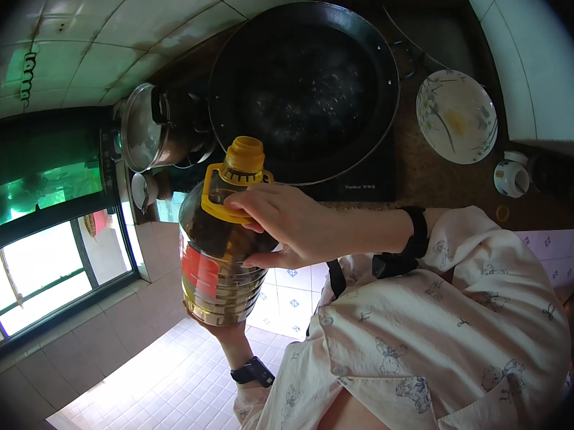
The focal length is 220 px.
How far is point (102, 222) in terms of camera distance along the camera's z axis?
1.32 metres

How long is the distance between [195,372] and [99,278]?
1198mm

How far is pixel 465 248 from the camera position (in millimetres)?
199

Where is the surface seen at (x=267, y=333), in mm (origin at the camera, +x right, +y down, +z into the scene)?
(-171, 1070, 1781)

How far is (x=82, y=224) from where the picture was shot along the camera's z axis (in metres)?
1.27

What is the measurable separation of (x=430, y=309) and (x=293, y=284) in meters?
1.51

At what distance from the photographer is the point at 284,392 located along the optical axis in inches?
8.75

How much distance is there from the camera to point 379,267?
28.3 centimetres

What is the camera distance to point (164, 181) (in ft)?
2.60

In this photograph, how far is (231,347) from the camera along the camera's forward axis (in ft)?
1.26

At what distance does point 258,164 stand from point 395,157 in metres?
0.34

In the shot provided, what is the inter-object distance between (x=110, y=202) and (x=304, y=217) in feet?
3.26

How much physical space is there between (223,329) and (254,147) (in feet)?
1.15

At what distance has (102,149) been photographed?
2.282 feet

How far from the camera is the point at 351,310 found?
27.0 cm

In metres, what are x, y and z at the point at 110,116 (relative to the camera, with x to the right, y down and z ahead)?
(-0.781, -0.437, 0.669)

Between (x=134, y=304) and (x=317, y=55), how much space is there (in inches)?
44.10

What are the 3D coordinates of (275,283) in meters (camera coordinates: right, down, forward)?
(-0.089, 0.530, 1.660)
